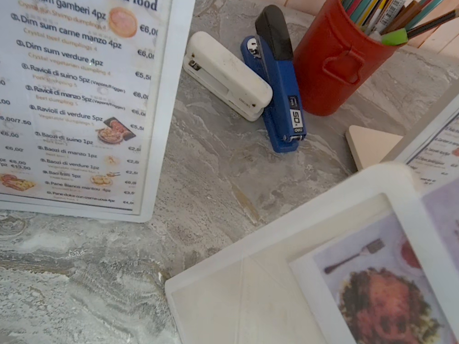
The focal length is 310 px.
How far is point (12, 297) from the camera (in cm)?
23.7
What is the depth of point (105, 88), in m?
0.18
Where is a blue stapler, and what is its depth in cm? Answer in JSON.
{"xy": [265, 50], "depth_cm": 34.8}
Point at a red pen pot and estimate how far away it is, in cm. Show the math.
Location: (336, 60)
Endpoints: (310, 25), (365, 79)
Size in pixels = sqrt((365 - 310)^2 + (79 - 25)^2) = 77 px
Real size ≈ 8.0 cm
Distance from the camera = focal length * real size / size in pixels = 310 * 8.0 / 77 = 32.2 cm
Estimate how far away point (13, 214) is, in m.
0.25
